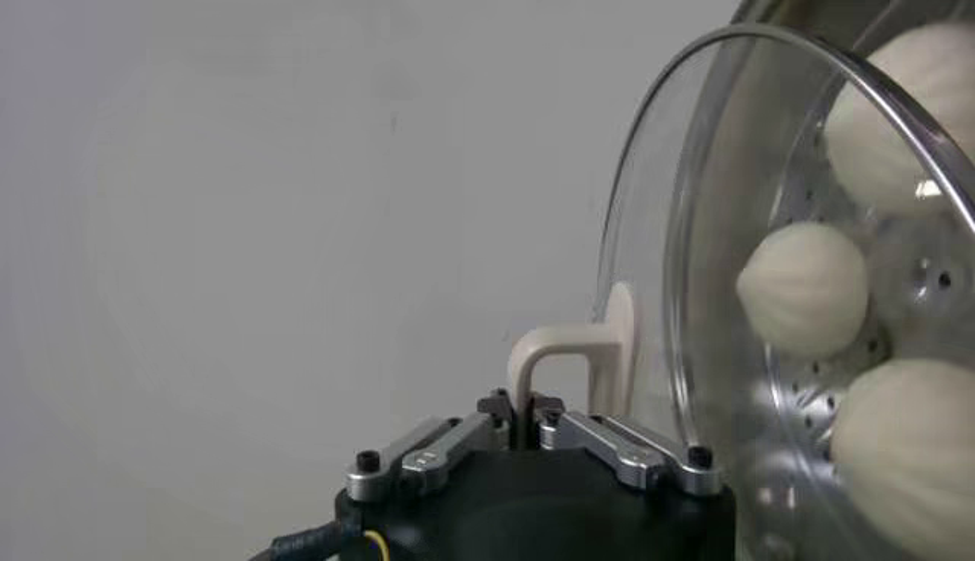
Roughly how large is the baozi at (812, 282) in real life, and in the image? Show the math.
Real size ≈ 7.0 cm
Opposite edges: (771, 344), (844, 235)
Size in pixels = √((844 - 771)² + (344 - 235)²) = 131 px
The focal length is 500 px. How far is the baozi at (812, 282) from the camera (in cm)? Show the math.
Depth = focal length · real size / size in pixels = 500 · 7.0 / 131 = 26.7 cm
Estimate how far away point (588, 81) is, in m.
0.541
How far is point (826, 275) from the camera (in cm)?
26.0
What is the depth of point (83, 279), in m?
0.549
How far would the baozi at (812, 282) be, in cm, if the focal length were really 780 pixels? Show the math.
Depth = focal length · real size / size in pixels = 780 · 7.0 / 131 = 41.7 cm
